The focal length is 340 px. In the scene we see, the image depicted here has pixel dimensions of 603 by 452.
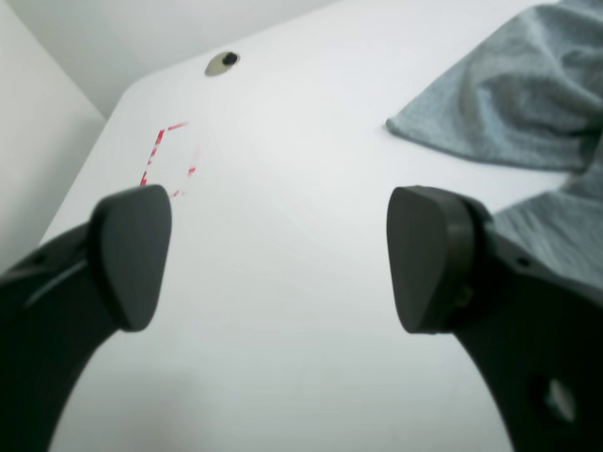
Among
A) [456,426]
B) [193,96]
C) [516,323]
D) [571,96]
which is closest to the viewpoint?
[516,323]

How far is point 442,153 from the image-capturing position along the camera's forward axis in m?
0.296

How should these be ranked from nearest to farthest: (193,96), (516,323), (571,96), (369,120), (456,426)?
(516,323), (456,426), (571,96), (369,120), (193,96)

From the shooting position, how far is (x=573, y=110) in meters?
0.261

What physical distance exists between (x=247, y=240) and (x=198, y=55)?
0.524m

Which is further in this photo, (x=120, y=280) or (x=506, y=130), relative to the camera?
(x=506, y=130)

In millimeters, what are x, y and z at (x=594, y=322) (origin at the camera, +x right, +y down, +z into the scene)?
(45, 15, 54)

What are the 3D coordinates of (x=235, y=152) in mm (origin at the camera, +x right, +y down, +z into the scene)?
(-81, -89, 412)

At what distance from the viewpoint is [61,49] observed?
0.692 metres

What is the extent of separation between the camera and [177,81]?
24.44 inches

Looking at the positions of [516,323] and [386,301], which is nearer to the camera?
[516,323]

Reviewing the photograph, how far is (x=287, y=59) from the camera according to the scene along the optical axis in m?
0.515

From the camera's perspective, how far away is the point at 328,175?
33.1cm

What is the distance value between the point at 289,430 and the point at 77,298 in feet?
0.598

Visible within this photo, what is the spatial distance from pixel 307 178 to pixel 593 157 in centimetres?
21.7

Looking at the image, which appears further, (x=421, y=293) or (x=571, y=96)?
(x=571, y=96)

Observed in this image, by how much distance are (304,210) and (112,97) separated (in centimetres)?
69.8

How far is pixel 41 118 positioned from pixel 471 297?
0.865 metres

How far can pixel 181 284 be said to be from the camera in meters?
0.314

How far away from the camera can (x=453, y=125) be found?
30.5 centimetres

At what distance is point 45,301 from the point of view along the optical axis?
0.062 m

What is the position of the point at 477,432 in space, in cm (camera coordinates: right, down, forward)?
(9.0, 10.6, 17.7)

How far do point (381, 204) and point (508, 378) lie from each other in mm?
223
